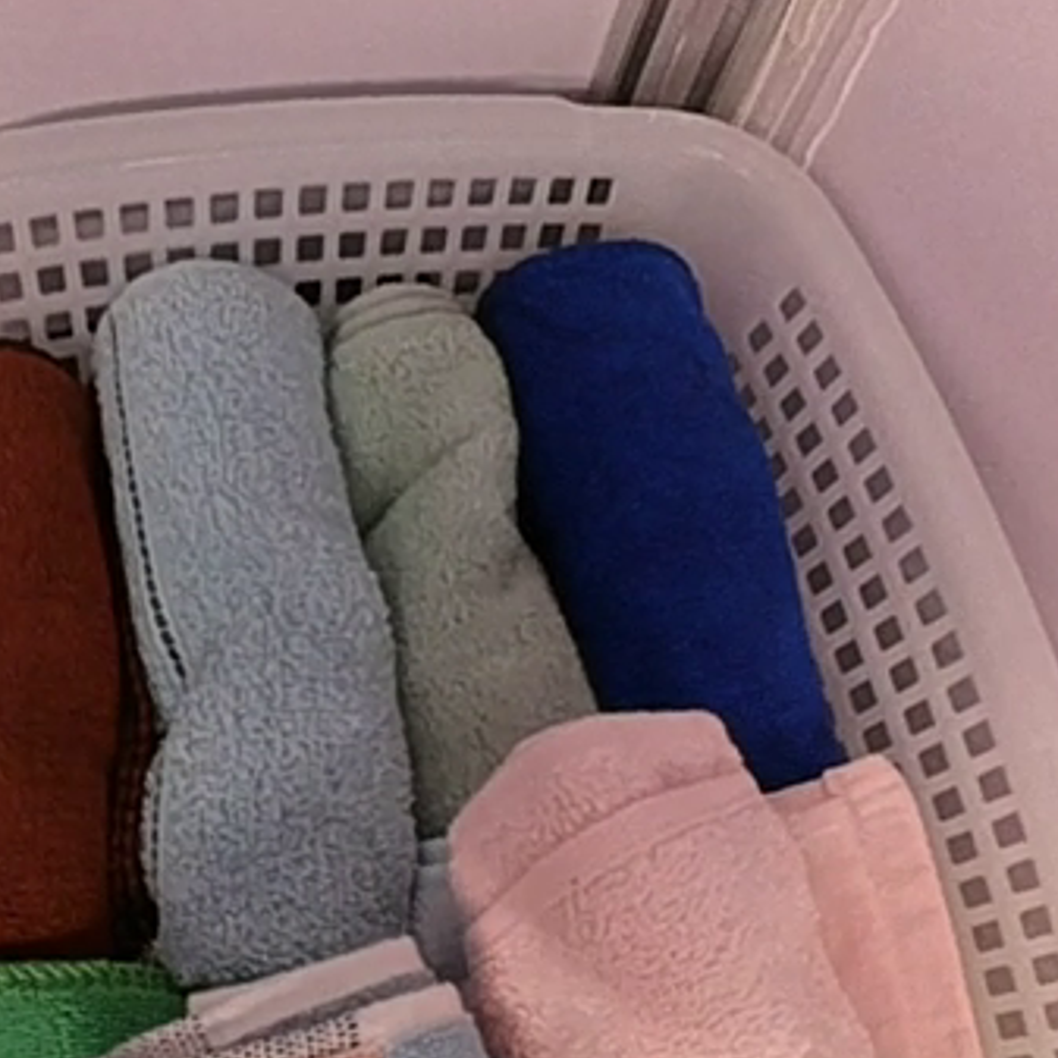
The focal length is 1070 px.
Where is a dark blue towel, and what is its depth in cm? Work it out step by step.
Location: (648, 494)
Opposite edges: (539, 552), (774, 492)
Size in the image = sqrt((774 - 539)^2 + (552 - 492)^2) = 243 px
Actual size ≈ 5.6 cm
Depth = focal length * actual size / size in the image = 1070 * 5.6 / 243 = 24.7 cm
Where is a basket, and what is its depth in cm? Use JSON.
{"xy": [14, 230], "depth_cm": 21.3}
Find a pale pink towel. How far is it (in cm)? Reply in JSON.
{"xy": [855, 827], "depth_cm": 19.6}
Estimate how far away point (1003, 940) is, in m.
0.199
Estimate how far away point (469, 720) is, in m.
0.216
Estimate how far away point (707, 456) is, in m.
0.233
